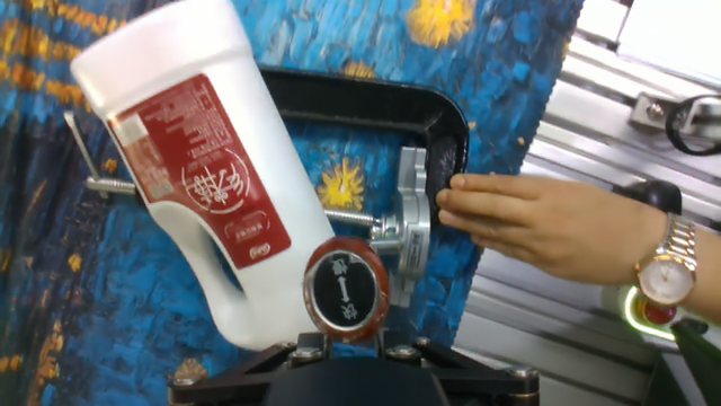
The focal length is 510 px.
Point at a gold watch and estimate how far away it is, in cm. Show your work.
Location: (667, 268)
Opposite edges: (649, 299), (694, 230)
Apparent span = sqrt((694 - 649)^2 + (299 - 230)^2) = 82 px
Physical span ≈ 6.1 cm
Depth = focal length * physical span / apparent span = 510 * 6.1 / 82 = 37.9 cm
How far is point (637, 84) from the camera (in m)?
0.474
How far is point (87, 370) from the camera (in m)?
0.508
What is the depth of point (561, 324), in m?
0.516
